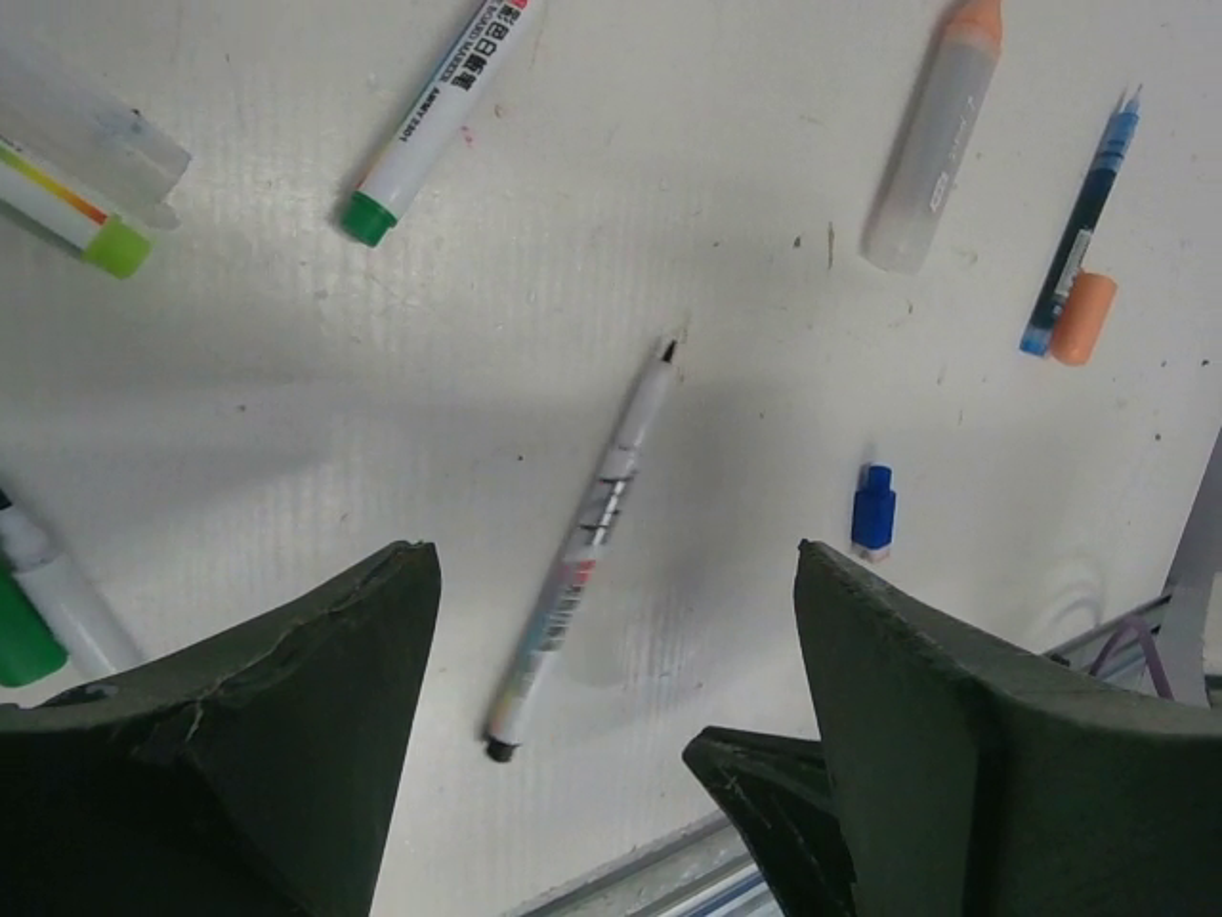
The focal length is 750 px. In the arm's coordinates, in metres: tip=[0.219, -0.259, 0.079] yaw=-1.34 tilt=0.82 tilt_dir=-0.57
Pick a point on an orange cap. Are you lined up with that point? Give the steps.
Orange cap: pixel (1093, 297)
Spot straight below the gripper: (468, 471)
Gap right in the image ~ 0.303 m
Gap up in the image ~ 0.026 m
Image right, in the arm's axes = (cos(yaw), sin(yaw)) = (cos(-1.34), sin(-1.34)) = (0.229, -0.973)
Image up, in the arm's axes = (-sin(yaw), cos(yaw)) = (0.973, 0.229)
Move = gap right * image right + gap up * image up = 0.303 * (0.229, -0.973) + 0.026 * (0.973, 0.229) = (0.095, -0.289) m
Target = tip + move = (0.219, -0.259) + (0.095, -0.289) = (0.314, -0.548) m
Distance to move = sqrt(0.095**2 + (-0.289)**2) = 0.304 m
Lined up (within 0.02 m)? 0.304 >= 0.02, so no
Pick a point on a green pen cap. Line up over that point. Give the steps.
Green pen cap: pixel (367, 220)
Spot straight below the gripper: (468, 471)
Gap right in the image ~ -0.023 m
Gap up in the image ~ 0.063 m
Image right, in the arm's axes = (cos(yaw), sin(yaw)) = (cos(-1.34), sin(-1.34)) = (0.229, -0.973)
Image up, in the arm's axes = (-sin(yaw), cos(yaw)) = (0.973, 0.229)
Move = gap right * image right + gap up * image up = -0.023 * (0.229, -0.973) + 0.063 * (0.973, 0.229) = (0.056, 0.037) m
Target = tip + move = (0.219, -0.259) + (0.056, 0.037) = (0.275, -0.222) m
Distance to move = sqrt(0.056**2 + 0.037**2) = 0.067 m
Lined up before moving (within 0.02 m)? 0.067 >= 0.02, so no
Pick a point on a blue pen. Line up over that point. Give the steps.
Blue pen: pixel (1037, 339)
Spot straight below the gripper: (468, 471)
Gap right in the image ~ 0.282 m
Gap up in the image ~ 0.008 m
Image right, in the arm's axes = (cos(yaw), sin(yaw)) = (cos(-1.34), sin(-1.34)) = (0.229, -0.973)
Image up, in the arm's axes = (-sin(yaw), cos(yaw)) = (0.973, 0.229)
Move = gap right * image right + gap up * image up = 0.282 * (0.229, -0.973) + 0.008 * (0.973, 0.229) = (0.072, -0.273) m
Target = tip + move = (0.219, -0.259) + (0.072, -0.273) = (0.291, -0.532) m
Distance to move = sqrt(0.072**2 + (-0.273)**2) = 0.282 m
Lined up before moving (within 0.02 m)? 0.282 >= 0.02, so no
